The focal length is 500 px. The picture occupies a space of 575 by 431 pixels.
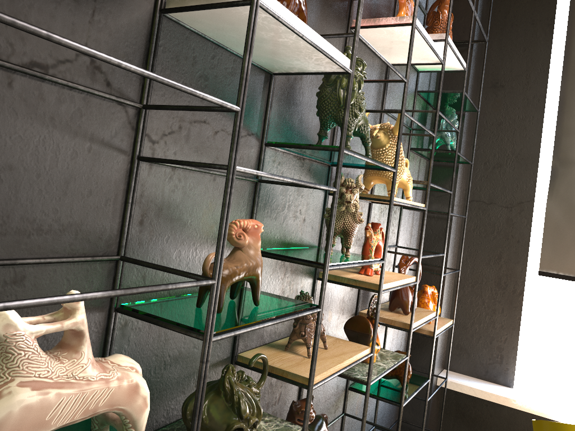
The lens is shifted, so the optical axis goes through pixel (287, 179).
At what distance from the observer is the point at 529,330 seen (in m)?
3.41

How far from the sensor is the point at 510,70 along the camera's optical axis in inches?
133

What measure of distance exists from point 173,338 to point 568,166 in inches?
112

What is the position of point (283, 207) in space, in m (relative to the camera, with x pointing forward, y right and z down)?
(1.69, -0.01, 0.09)

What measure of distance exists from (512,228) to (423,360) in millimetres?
1041

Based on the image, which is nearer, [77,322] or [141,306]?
[77,322]

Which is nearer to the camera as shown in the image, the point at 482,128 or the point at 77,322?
the point at 77,322

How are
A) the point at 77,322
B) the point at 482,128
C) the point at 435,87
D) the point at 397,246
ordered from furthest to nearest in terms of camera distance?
1. the point at 482,128
2. the point at 435,87
3. the point at 397,246
4. the point at 77,322

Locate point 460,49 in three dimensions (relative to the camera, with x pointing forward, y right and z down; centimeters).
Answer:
(327, 114, -86)

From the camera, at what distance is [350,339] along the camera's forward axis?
2025mm

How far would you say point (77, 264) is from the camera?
1.00m

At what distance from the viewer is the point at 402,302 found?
7.96 feet

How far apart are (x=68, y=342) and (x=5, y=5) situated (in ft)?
1.87

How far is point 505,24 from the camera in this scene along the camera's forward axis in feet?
11.3

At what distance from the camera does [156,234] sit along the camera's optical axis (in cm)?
118

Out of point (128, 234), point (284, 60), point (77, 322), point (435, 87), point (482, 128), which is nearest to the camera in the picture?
point (77, 322)

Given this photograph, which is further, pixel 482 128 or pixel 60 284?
pixel 482 128

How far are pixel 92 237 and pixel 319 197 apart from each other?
1032 millimetres

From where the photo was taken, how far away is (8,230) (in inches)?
34.3

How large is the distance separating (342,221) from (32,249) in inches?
37.1

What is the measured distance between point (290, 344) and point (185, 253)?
0.55 metres

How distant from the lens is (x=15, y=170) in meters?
0.87

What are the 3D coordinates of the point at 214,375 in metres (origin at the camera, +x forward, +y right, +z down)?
(1.44, -0.21, 0.57)
